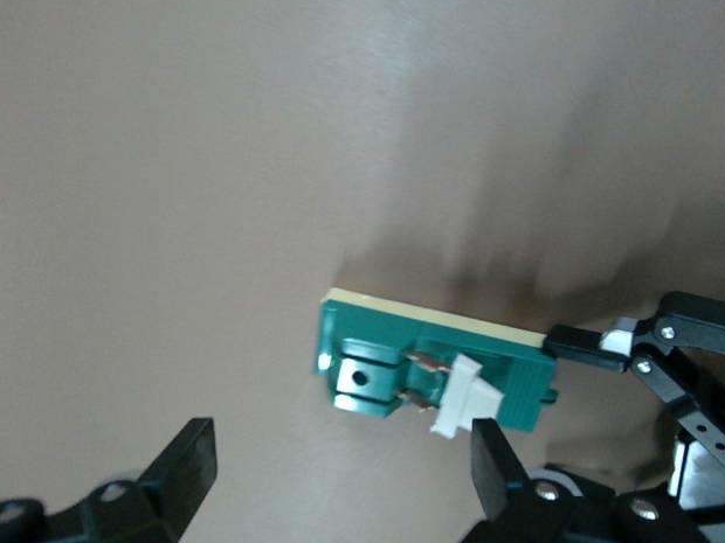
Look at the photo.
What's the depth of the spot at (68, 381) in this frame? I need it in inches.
12.6
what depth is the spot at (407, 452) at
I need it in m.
0.280
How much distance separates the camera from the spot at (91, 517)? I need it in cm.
9.8
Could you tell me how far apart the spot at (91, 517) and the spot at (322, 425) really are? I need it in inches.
7.7
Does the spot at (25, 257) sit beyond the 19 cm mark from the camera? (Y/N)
Y
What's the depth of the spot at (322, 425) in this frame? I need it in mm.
286
